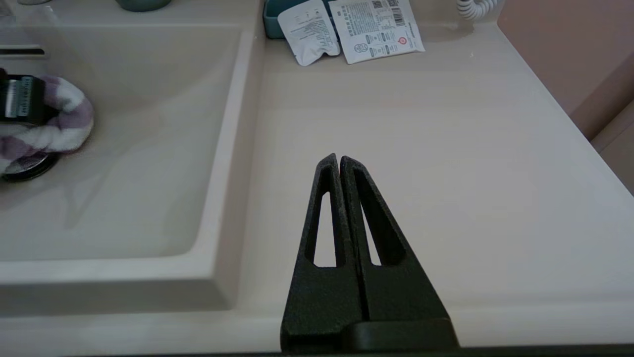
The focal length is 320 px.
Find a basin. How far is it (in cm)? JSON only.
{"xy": [122, 224], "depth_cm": 34.0}
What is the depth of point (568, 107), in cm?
70.2
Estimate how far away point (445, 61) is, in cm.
44.2
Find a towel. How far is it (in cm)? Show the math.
Location: (58, 137)
Edge pixels: (10, 169), (79, 90)
Size in the image = sqrt((79 - 10)**2 + (169 - 90)**2) = 105 px
True size ~ 13.2 cm
Distance from the camera = focal length * true size / size in the image = 320 * 13.2 / 105 = 40.2 cm
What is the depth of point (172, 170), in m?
0.373
